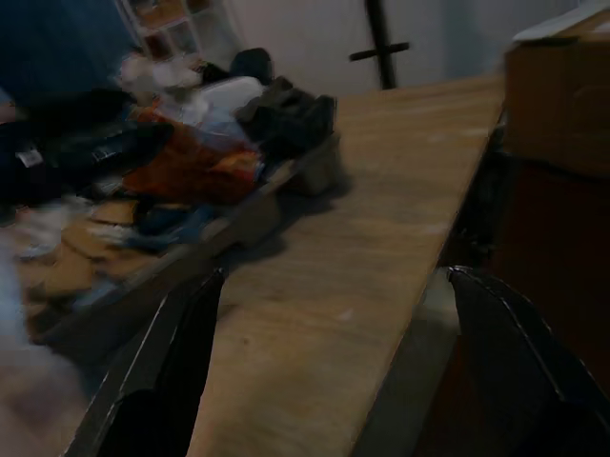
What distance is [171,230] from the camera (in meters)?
0.321

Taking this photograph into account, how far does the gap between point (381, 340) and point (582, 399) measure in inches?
7.00

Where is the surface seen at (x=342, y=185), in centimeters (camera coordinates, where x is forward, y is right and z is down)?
(40.3, 4.2, -4.1)

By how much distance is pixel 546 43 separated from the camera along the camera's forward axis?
0.332m

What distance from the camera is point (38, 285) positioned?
0.322 meters

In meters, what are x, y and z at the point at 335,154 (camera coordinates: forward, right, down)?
(0.390, 0.034, -0.070)

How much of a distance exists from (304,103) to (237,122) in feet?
0.221

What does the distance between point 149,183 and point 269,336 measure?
167mm

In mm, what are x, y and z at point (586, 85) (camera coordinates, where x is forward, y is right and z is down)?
(328, 244, -119)

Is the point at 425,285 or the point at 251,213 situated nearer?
the point at 425,285

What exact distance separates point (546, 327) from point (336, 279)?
223 millimetres

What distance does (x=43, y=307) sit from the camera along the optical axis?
289 mm

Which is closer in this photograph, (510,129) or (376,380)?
(376,380)

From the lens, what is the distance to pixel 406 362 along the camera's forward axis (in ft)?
0.717

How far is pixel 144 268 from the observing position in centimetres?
29.3

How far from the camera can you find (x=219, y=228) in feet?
1.054

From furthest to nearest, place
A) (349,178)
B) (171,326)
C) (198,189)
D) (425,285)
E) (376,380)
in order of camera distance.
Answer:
(349,178), (198,189), (425,285), (376,380), (171,326)

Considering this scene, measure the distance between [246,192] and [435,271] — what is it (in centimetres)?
16.7

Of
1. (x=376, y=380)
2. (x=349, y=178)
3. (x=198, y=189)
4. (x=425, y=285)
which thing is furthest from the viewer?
(x=349, y=178)

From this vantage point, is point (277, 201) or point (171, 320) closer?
point (171, 320)

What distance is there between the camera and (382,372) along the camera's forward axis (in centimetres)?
21.5

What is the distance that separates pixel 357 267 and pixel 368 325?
6.0 centimetres

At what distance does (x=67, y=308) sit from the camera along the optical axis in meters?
0.289
